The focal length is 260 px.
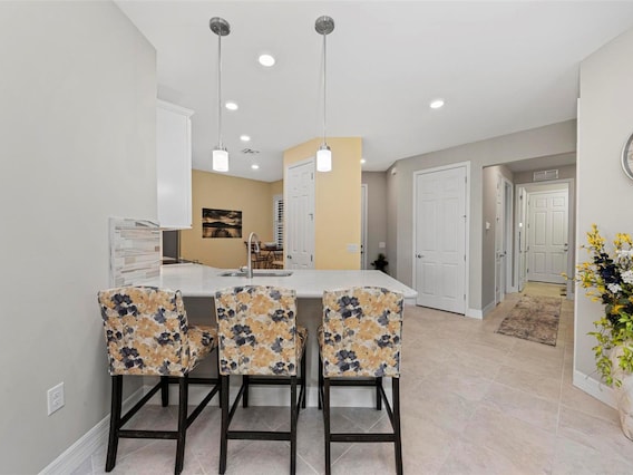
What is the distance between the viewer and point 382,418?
1855 mm

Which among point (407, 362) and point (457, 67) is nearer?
point (457, 67)

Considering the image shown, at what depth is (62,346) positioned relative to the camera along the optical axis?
4.48 feet

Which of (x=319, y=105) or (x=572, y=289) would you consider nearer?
(x=319, y=105)

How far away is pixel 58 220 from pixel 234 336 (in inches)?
42.2

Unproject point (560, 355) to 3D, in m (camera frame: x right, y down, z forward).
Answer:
(2.61, 1.26, 2.84)

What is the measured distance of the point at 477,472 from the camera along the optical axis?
144 centimetres

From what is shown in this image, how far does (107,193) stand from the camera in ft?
5.44

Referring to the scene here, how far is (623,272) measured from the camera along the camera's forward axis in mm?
1636

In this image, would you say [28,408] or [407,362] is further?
[407,362]

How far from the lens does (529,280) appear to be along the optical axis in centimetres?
693

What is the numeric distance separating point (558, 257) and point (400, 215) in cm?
478

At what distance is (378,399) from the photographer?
1953mm

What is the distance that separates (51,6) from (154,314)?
5.27 ft

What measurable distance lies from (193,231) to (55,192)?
4647mm

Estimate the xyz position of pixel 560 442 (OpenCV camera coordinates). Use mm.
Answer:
(1507, 1267, 1644)

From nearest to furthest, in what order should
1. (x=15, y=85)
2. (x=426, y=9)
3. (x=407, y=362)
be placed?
(x=15, y=85)
(x=426, y=9)
(x=407, y=362)

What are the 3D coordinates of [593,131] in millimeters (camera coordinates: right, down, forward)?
(2186, -840, 2099)

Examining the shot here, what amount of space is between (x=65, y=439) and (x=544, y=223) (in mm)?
9006

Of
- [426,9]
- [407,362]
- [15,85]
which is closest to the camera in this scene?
[15,85]

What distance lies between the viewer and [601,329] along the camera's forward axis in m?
2.09

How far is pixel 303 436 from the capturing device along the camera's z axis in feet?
5.53

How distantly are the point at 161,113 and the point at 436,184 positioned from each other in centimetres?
405
